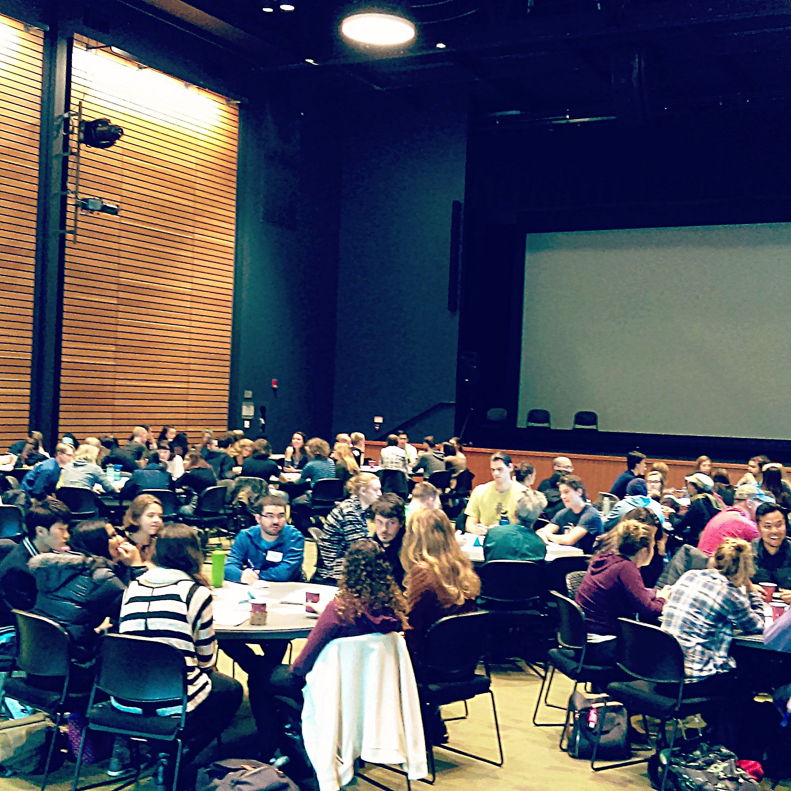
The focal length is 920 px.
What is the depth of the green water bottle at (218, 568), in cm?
480.1
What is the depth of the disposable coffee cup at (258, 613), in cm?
414.1
